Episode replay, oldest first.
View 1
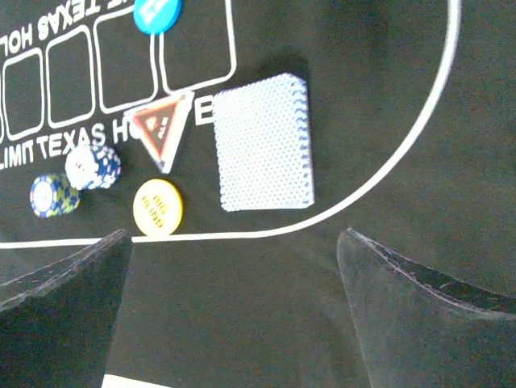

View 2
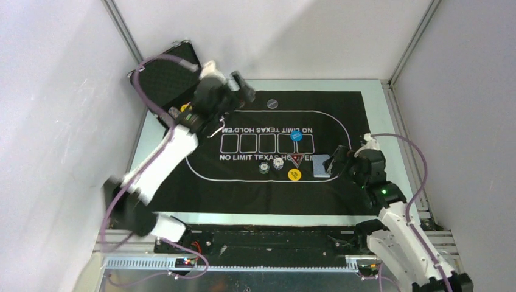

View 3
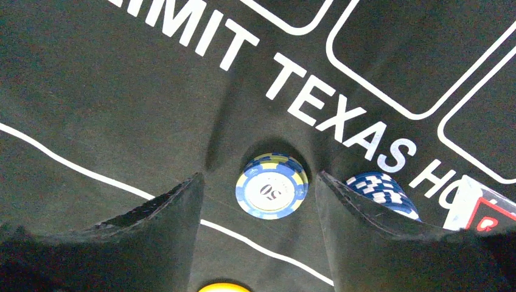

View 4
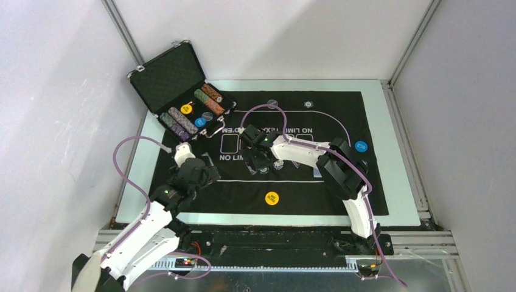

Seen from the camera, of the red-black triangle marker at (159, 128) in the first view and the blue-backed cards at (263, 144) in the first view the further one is the red-black triangle marker.
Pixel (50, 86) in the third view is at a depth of 13.5 cm.
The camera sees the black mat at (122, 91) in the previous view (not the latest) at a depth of 13.5 cm.
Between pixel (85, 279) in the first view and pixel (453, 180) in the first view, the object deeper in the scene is pixel (453, 180) in the first view.
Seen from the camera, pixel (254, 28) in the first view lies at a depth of 26.9 cm.
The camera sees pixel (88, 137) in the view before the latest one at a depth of 14.8 cm.
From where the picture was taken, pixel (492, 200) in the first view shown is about 21.1 cm away.
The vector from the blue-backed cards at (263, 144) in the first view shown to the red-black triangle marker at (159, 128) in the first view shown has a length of 10.3 cm.
